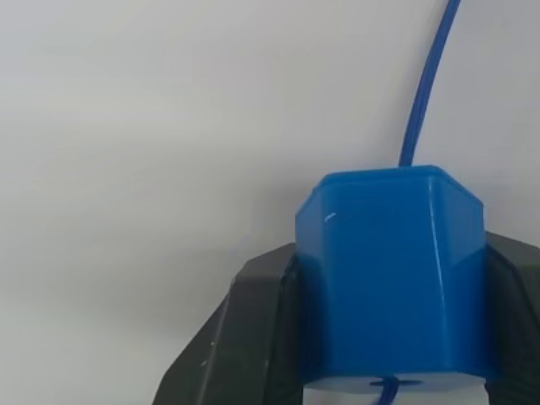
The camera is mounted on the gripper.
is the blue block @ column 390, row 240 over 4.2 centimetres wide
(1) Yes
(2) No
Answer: (2) No
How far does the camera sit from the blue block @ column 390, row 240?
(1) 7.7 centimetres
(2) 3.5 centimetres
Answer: (1) 7.7 centimetres
